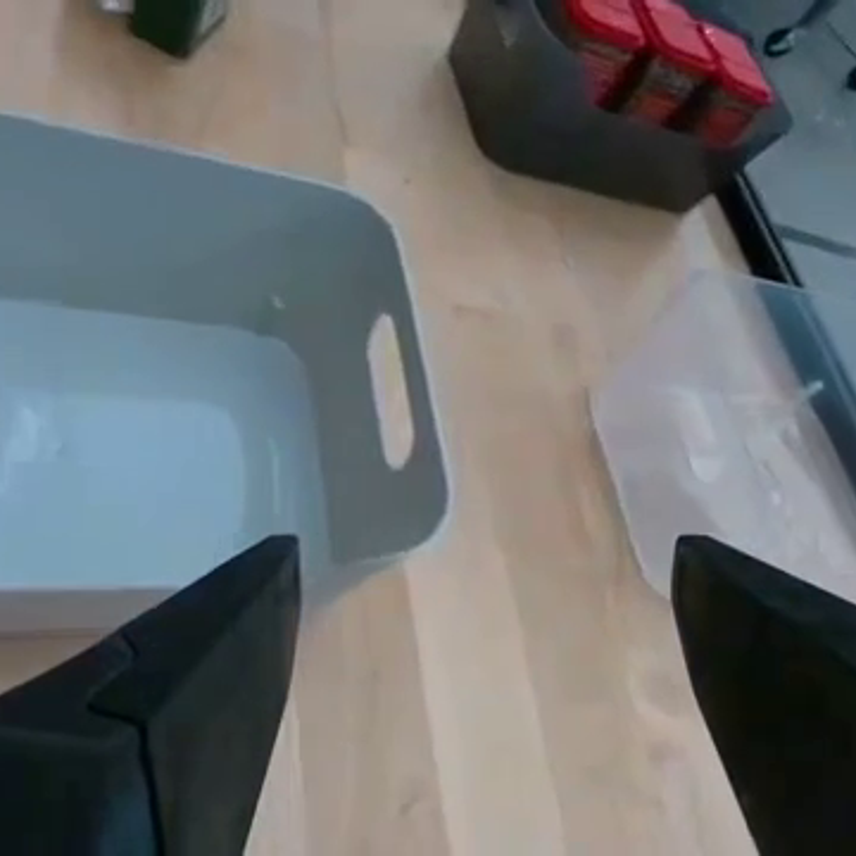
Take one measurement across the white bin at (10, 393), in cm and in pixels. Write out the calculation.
True size: about 14.8 cm
Edge pixels: (45, 124), (45, 628)
Apparent size = 628 - 124 = 504 px
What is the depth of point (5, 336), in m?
0.273
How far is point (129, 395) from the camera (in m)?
0.282
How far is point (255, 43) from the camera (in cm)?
42.2
